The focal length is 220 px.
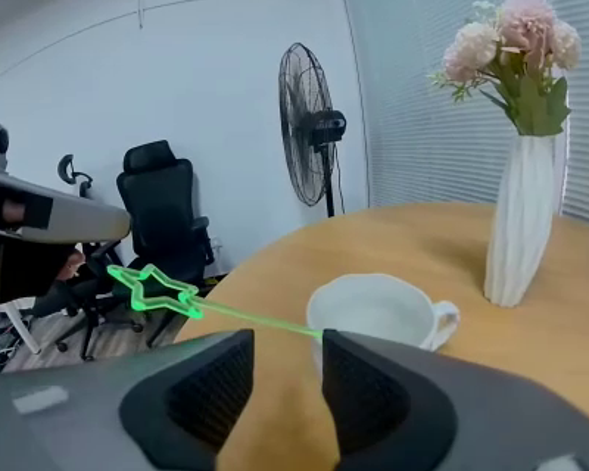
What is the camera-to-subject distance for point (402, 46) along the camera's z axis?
824 mm

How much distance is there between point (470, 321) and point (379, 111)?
1.304m

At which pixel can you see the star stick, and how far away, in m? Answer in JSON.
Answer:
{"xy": [153, 289], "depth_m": 0.978}

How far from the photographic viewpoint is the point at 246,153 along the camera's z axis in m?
1.461

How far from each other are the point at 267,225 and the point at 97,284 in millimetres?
1210

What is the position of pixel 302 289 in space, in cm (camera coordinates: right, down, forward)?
(1.3, 8.5, 34.9)

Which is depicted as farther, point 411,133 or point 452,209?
point 411,133

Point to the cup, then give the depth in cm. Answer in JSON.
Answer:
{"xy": [374, 312], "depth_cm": 19.7}

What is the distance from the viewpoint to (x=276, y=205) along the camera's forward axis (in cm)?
164.2

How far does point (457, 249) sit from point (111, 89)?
201.1 cm

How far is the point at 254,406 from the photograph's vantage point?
181mm

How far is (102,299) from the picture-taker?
1.379 meters

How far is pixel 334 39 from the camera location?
1267 millimetres

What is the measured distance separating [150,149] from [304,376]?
154.5cm

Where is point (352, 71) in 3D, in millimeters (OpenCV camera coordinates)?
(396, -1084, 1244)

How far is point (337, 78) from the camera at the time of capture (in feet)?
4.481

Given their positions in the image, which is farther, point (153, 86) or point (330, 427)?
point (153, 86)

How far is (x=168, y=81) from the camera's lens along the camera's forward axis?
117.1 cm

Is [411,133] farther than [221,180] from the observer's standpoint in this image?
No
